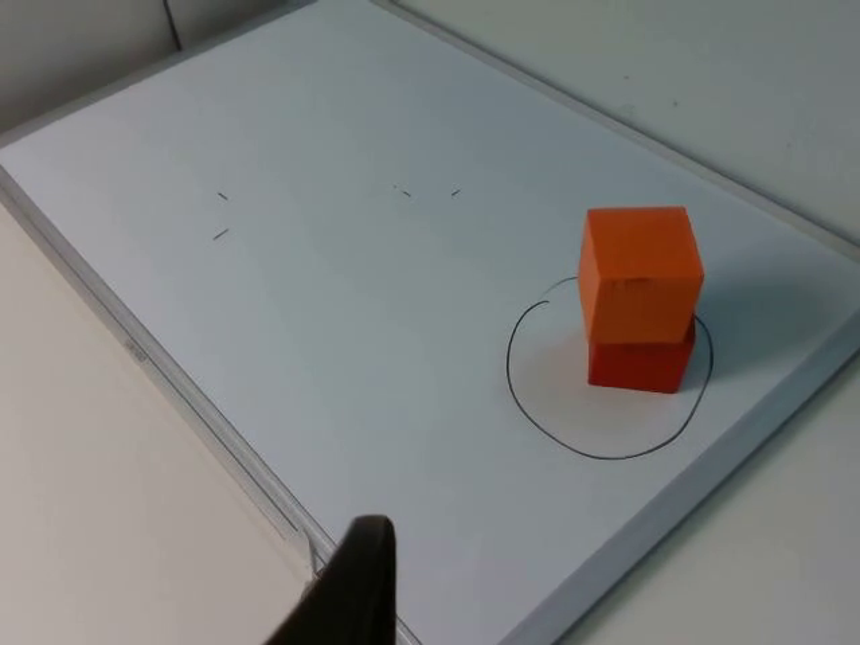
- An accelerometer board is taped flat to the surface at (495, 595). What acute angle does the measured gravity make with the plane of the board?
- 89°.
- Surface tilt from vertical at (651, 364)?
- 3°.
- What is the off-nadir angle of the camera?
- 42°.
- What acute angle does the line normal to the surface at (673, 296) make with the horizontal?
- 4°.
